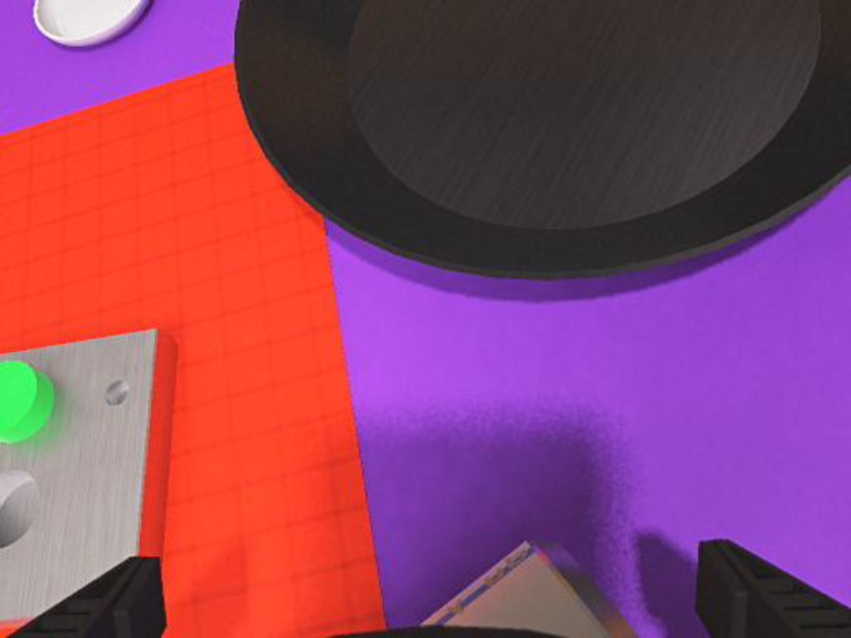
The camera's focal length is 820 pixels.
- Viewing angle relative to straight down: 28 deg
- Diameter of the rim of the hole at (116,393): 0.3 inches
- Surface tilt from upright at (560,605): 63 deg
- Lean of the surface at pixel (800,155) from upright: 48 deg
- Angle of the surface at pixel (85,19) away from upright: 90 deg
